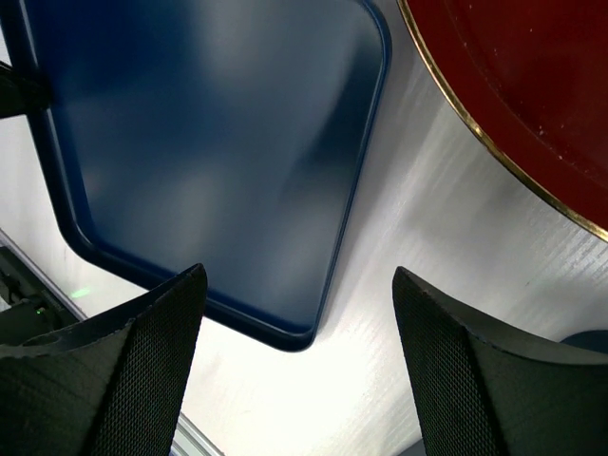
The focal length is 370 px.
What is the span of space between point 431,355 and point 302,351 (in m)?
0.136

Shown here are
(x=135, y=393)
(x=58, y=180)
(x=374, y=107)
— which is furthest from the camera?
(x=58, y=180)

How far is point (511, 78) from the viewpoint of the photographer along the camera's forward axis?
0.130m

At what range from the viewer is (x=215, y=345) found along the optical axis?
27.0 centimetres

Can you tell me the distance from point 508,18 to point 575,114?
40 millimetres

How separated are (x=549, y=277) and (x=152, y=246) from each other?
22.6cm

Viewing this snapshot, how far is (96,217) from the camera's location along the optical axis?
25.8 centimetres

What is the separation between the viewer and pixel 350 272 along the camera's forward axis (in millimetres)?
193

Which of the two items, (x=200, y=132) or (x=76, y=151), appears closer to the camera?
(x=200, y=132)

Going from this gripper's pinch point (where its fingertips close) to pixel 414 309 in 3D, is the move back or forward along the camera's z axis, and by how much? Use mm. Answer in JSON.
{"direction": "back", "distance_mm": 31}

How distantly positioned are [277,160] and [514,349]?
5.43 inches

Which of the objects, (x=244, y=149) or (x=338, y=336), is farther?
(x=338, y=336)

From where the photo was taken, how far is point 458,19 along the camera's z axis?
131mm

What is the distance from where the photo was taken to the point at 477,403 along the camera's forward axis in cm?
7.7

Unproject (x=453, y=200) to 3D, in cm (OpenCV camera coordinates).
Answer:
(6.2, -1.1, 15.6)

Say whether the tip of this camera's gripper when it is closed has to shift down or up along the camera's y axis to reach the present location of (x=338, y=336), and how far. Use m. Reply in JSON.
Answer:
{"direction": "down", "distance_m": 0.044}

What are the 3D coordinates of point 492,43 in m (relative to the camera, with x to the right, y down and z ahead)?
(0.066, -0.065, 0.129)

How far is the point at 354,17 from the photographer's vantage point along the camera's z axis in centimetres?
14.7

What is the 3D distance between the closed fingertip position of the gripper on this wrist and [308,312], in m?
0.072

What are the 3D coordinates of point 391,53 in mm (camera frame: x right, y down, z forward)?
(35, -70, 150)

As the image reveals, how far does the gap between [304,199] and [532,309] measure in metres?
0.111

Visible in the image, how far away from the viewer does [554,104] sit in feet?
0.415

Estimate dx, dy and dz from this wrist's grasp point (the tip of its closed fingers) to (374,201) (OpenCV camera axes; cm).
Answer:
(3.5, -3.0, 2.4)

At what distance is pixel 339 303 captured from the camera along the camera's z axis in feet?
0.664

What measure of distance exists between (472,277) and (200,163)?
0.480ft

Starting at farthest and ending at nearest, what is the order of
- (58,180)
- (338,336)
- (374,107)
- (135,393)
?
1. (58,180)
2. (338,336)
3. (374,107)
4. (135,393)

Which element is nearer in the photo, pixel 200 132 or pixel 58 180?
pixel 200 132
